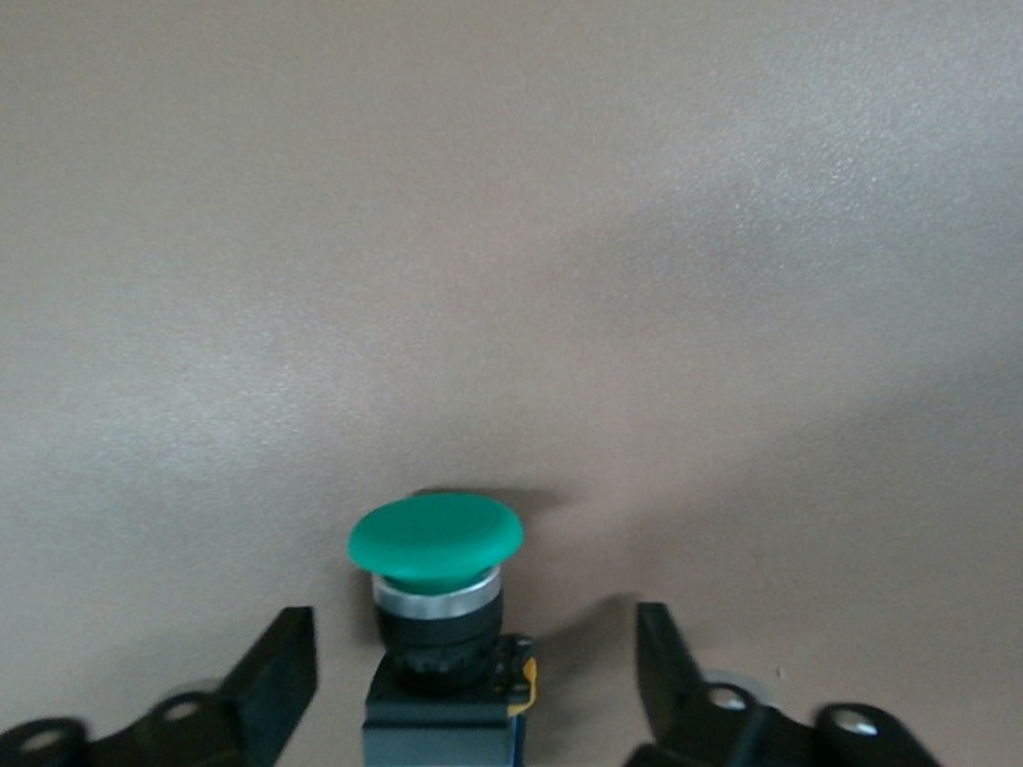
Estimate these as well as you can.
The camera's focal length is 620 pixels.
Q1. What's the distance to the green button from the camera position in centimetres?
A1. 13.2 centimetres

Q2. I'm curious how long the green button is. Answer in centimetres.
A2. 3.7 centimetres

